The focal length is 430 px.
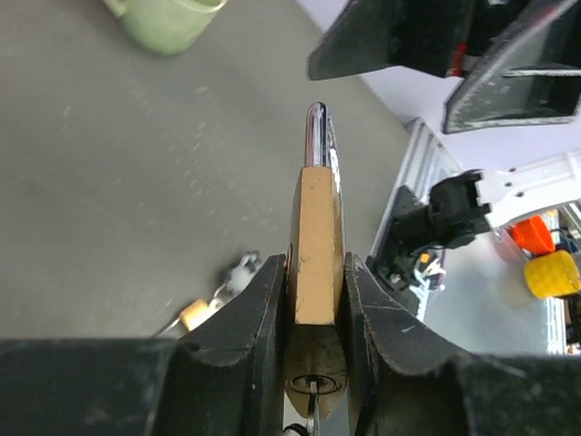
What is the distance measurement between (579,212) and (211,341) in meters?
1.542

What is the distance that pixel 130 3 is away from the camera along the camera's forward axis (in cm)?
44.8

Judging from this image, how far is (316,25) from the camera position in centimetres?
74.3

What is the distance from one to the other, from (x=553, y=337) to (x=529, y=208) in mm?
540

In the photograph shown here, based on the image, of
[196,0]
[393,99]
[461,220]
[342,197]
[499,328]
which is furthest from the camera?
[393,99]

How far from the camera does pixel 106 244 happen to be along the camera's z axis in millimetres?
384

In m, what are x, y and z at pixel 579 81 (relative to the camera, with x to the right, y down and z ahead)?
(0.135, -0.064, 0.191)

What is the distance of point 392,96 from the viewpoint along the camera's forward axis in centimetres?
85.1

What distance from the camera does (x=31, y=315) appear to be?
13.02 inches

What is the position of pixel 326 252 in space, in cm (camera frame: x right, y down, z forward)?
(0.9, 0.8, 10.4)

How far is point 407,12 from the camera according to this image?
261mm

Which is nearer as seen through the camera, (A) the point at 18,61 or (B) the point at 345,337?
(B) the point at 345,337

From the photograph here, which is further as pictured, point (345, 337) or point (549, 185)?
point (549, 185)

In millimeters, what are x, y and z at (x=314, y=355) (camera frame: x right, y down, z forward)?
(6, 33, 104)

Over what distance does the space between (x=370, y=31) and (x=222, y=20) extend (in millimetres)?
399

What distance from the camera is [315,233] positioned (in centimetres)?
10.8

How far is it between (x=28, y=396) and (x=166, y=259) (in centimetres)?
39.3

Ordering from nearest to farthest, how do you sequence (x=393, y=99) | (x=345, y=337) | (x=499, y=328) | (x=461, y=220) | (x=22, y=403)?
(x=22, y=403), (x=345, y=337), (x=461, y=220), (x=499, y=328), (x=393, y=99)

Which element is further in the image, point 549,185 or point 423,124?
point 423,124

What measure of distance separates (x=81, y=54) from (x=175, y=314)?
10.71 inches

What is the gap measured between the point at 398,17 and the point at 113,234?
0.965 ft

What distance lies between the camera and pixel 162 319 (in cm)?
39.3

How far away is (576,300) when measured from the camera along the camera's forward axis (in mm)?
1536
